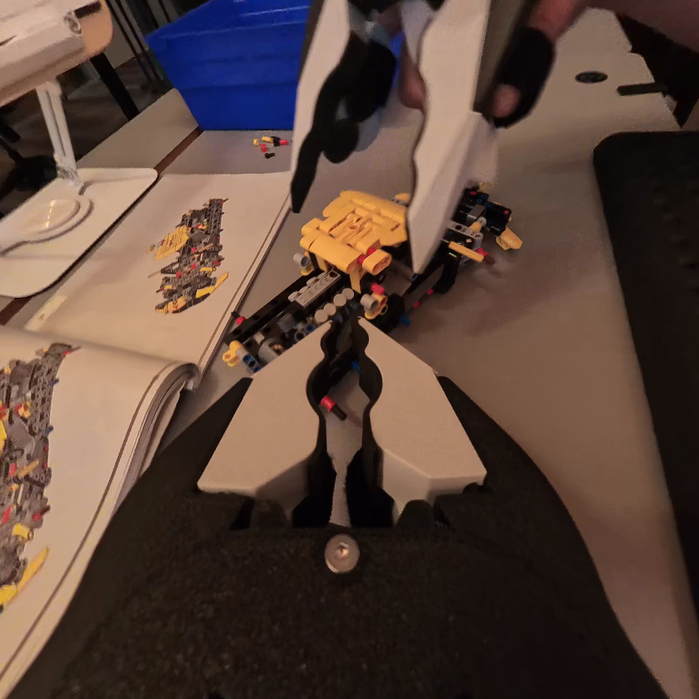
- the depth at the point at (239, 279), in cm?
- 25.8 centimeters
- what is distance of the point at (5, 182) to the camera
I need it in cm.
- 175.3 centimeters
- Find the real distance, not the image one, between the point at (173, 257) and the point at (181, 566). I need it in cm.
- 30.6 centimeters
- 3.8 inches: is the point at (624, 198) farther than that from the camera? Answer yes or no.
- Yes
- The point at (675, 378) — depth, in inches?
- 6.2 inches
